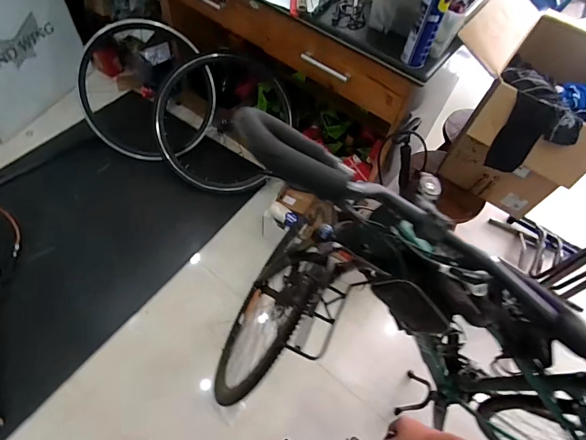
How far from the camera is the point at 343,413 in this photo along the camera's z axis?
4.443 ft

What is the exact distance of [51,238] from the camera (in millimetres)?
1618

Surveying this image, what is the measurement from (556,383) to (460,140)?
0.820 m

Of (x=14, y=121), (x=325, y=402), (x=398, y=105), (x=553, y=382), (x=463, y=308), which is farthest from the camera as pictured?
(x=14, y=121)

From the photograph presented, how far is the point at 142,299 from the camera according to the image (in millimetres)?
1578

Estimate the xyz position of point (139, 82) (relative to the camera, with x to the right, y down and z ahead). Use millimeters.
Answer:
(-939, -842, 2203)

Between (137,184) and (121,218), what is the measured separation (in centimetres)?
17.9

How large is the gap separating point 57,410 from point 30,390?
16.2cm

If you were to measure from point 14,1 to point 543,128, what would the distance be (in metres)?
2.239

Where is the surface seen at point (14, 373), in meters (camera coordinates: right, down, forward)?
(-1.003, 0.551, 1.327)

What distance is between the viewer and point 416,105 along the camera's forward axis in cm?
185.4

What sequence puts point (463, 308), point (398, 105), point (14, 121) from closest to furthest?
point (463, 308), point (398, 105), point (14, 121)

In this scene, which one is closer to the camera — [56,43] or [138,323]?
[138,323]

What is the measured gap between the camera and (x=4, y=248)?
1.528 meters

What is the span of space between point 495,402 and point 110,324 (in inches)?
56.45

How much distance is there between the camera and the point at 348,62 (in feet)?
3.785

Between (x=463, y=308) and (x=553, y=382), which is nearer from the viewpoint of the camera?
(x=463, y=308)

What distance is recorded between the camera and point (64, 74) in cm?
205.6

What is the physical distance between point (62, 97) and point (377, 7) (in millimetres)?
1885

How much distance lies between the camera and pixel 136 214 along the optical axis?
1.676 m

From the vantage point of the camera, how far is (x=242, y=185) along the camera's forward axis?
1.760 m

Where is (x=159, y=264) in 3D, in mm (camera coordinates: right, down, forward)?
(-598, 196, 1634)

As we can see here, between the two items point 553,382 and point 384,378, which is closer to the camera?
point 553,382
